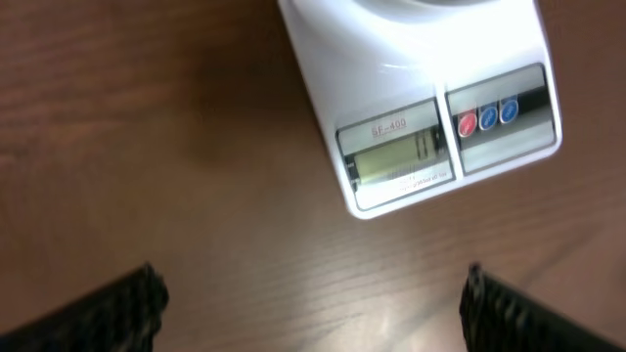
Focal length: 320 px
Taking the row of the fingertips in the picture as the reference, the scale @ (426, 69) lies above it.
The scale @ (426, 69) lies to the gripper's right.
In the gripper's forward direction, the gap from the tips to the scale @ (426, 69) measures 0.135 metres.
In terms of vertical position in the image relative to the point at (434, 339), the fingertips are further up.
